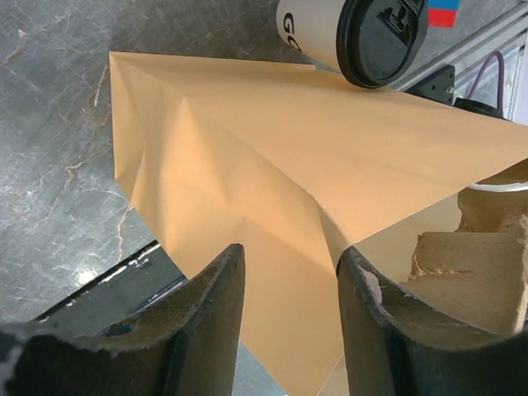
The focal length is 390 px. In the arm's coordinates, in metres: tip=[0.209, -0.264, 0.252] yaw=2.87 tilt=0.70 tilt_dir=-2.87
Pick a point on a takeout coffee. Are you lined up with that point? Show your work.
Takeout coffee: at (351, 22)
Where the gripper would land if lowered vertically: (142, 123)
Offset right in the picture ≈ 0.150 m
Offset up in the picture ≈ 0.056 m
Picture right, in the arm's axes = (cos(yaw), sin(yaw)) = (cos(2.87), sin(2.87)) = (-0.963, 0.268)
Picture up, in the arm's axes = (-sin(yaw), cos(yaw)) = (-0.268, -0.963)
Move = offset right * picture right + offset up * picture up = 0.150 * (-0.963, 0.268) + 0.056 * (-0.268, -0.963) = (-0.159, -0.014) m
New position = tip + move = (0.209, -0.264) + (-0.159, -0.014) = (0.050, -0.278) m
Length of the move = sqrt((-0.159)^2 + (-0.014)^2) = 0.160 m
Lined up (within 0.02 m)? 0.160 >= 0.02, so no
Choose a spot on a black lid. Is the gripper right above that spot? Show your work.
Black lid: at (383, 19)
Where the gripper would land if lowered vertically: (142, 123)
Offset right in the picture ≈ 0.179 m
Offset up in the picture ≈ 0.057 m
Picture right, in the arm's axes = (cos(yaw), sin(yaw)) = (cos(2.87), sin(2.87)) = (-0.963, 0.268)
Picture up, in the arm's axes = (-sin(yaw), cos(yaw)) = (-0.268, -0.963)
Move = offset right * picture right + offset up * picture up = 0.179 * (-0.963, 0.268) + 0.057 * (-0.268, -0.963) = (-0.188, -0.007) m
New position = tip + move = (0.209, -0.264) + (-0.188, -0.007) = (0.021, -0.271) m
Length of the move = sqrt((-0.188)^2 + (-0.007)^2) = 0.188 m
Lined up (within 0.02 m)? 0.188 >= 0.02, so no
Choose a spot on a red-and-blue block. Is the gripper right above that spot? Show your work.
Red-and-blue block: at (442, 3)
Where the gripper would land if lowered vertically: (142, 123)
Offset right in the picture ≈ 0.375 m
Offset up in the picture ≈ 0.056 m
Picture right, in the arm's axes = (cos(yaw), sin(yaw)) = (cos(2.87), sin(2.87)) = (-0.963, 0.268)
Picture up, in the arm's axes = (-sin(yaw), cos(yaw)) = (-0.268, -0.963)
Move = offset right * picture right + offset up * picture up = 0.375 * (-0.963, 0.268) + 0.056 * (-0.268, -0.963) = (-0.376, 0.047) m
New position = tip + move = (0.209, -0.264) + (-0.376, 0.047) = (-0.167, -0.217) m
Length of the move = sqrt((-0.376)^2 + 0.047^2) = 0.379 m
Lined up (within 0.02 m)? 0.379 >= 0.02, so no
